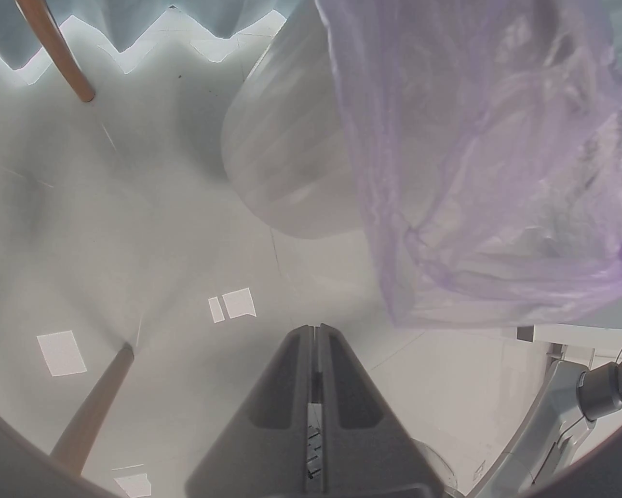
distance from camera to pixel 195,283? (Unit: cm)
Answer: 40.9 centimetres
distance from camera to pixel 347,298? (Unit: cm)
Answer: 55.3 centimetres
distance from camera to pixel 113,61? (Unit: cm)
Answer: 30.5 centimetres
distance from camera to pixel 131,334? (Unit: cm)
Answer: 36.1 centimetres
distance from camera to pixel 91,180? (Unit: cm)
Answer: 32.0 centimetres
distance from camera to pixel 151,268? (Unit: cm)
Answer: 37.5 centimetres
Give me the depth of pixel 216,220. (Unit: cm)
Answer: 42.2 centimetres
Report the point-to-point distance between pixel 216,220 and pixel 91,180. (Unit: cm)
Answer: 22.8 centimetres
